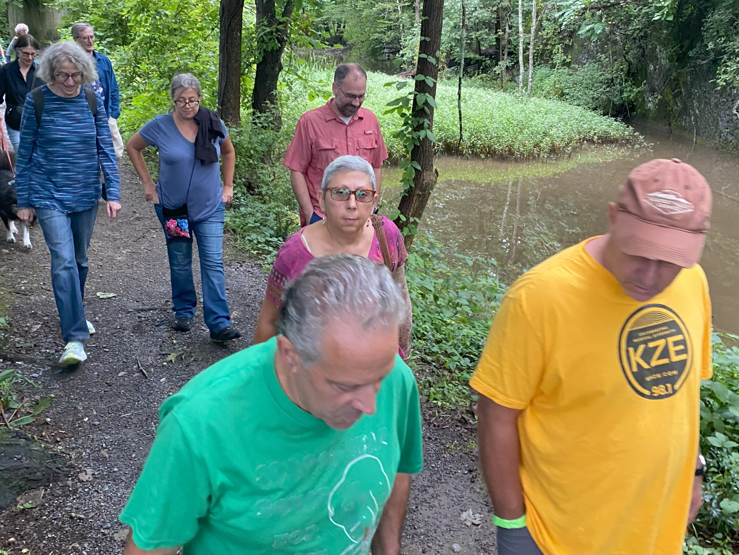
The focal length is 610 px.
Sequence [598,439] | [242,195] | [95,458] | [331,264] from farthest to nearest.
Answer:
[242,195] → [95,458] → [598,439] → [331,264]

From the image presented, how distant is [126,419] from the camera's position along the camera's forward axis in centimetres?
400

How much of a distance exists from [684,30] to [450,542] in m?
24.4

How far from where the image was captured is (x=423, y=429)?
4385 mm

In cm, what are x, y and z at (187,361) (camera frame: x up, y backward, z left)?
(-66, -481, 144)

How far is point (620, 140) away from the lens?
22197 mm

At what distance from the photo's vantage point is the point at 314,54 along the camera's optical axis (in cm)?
2513

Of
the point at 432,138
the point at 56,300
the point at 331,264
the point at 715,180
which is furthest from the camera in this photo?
the point at 715,180

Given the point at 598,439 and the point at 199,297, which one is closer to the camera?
the point at 598,439

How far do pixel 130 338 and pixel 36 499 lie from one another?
6.73 feet

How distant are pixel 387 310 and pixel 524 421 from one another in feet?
2.75

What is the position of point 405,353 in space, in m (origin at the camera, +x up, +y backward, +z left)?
(-0.38, -3.09, -0.18)

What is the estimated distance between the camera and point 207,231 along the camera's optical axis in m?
4.79

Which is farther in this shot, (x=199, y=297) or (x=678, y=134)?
(x=678, y=134)

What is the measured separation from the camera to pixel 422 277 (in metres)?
6.38

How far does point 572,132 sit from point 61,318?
19.1 m

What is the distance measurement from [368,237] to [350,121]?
1.86m

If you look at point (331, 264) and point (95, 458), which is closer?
point (331, 264)

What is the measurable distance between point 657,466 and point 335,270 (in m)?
1.15

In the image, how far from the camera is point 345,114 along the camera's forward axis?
4563 millimetres

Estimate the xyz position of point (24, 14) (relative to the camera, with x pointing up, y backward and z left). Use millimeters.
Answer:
(10720, -24932, 14097)

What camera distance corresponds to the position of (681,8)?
2197cm

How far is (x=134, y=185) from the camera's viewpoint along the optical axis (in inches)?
391
